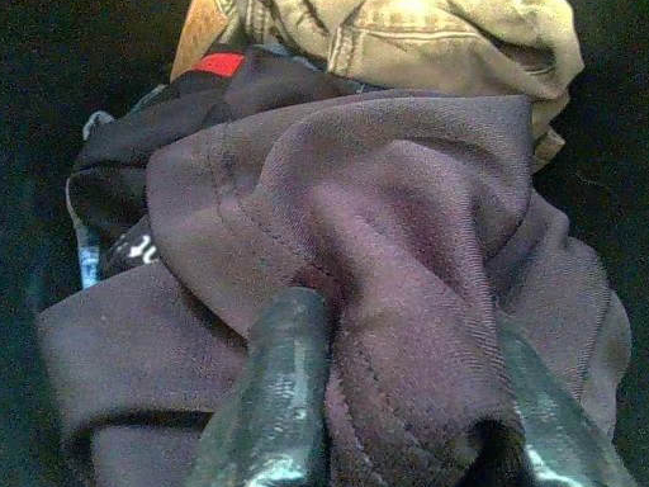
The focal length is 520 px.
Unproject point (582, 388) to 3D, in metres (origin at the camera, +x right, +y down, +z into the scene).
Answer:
(0.052, 0.029, 0.102)

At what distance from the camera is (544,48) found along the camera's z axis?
0.215 m

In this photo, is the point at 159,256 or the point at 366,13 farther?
the point at 366,13

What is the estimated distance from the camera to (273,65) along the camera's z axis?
0.217 m

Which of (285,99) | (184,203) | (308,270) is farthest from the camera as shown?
(285,99)

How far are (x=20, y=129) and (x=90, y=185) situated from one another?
4.0cm

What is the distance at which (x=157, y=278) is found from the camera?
0.128 meters

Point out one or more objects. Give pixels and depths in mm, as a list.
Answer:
- dark purple garment (411,203): 97 mm

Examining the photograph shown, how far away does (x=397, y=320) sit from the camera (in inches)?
2.59

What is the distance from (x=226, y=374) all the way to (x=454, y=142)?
0.226 ft

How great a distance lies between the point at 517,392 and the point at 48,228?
19.9 cm

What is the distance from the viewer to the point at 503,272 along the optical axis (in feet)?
0.376

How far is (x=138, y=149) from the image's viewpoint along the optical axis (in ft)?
0.620

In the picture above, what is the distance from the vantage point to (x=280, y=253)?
108 millimetres

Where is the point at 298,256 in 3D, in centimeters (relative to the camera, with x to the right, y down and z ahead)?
(-0.5, 0.3, 10.6)

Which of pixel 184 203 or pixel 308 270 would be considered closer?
pixel 308 270

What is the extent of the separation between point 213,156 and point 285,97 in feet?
0.216

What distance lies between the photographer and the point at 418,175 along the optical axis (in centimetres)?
10.0
